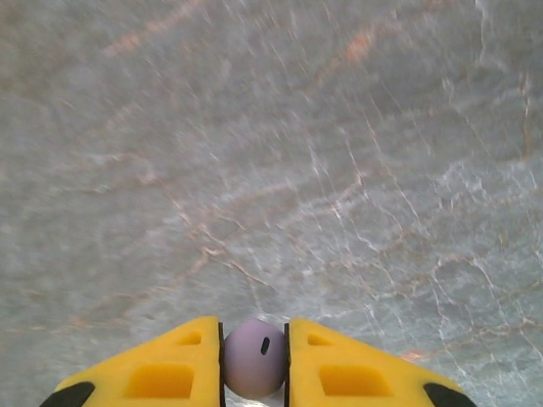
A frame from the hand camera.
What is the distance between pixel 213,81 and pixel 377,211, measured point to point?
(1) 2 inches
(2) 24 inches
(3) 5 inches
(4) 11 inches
(3)
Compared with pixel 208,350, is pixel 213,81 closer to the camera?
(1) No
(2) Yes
(1)
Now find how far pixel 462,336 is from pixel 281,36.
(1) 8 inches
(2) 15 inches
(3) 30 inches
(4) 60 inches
(1)
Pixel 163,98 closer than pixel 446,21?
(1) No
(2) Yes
(1)
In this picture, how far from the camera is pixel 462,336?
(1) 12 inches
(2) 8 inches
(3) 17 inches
(2)
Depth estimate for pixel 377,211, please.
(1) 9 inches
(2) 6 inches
(1)
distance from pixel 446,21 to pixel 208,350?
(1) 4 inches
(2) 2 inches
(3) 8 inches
(3)
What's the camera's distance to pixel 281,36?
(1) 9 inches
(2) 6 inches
(1)
